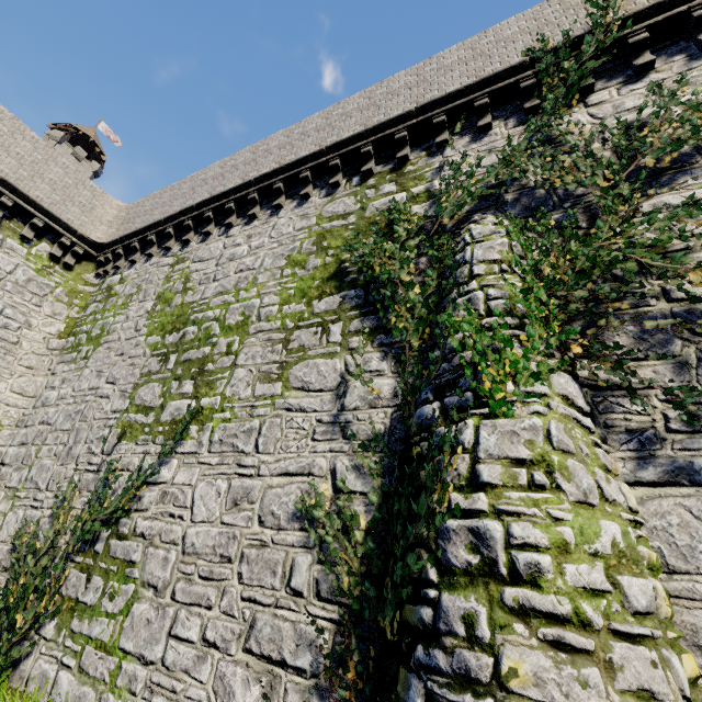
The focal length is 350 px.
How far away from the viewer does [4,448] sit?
11211 mm

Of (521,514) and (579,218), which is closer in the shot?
(521,514)

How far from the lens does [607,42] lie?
23.8ft

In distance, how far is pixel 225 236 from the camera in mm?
11547

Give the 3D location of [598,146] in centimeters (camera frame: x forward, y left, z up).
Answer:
(665, -469, 388)

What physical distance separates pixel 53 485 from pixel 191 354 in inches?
193

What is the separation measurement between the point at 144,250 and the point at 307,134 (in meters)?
7.94

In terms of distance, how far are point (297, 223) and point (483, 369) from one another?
745cm

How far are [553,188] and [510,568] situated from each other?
6.54 metres

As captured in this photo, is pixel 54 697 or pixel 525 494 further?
pixel 54 697

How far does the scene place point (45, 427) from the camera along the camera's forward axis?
10.7 m

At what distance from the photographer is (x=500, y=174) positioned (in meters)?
7.41

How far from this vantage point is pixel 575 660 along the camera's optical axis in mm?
2932

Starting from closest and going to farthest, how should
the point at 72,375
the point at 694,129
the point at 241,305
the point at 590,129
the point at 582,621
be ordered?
the point at 582,621 < the point at 694,129 < the point at 590,129 < the point at 241,305 < the point at 72,375

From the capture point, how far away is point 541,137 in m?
6.93

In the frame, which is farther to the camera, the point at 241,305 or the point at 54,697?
the point at 241,305

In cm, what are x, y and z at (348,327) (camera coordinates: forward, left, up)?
(723, 6, 49)

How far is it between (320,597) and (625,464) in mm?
4365

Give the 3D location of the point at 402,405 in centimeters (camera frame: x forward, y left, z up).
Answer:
(562, -82, -87)

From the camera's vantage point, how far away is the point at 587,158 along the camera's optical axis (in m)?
6.12

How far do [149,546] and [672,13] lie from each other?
14.5 metres

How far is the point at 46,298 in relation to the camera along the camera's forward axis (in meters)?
13.5

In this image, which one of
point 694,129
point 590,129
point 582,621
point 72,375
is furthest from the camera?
point 72,375
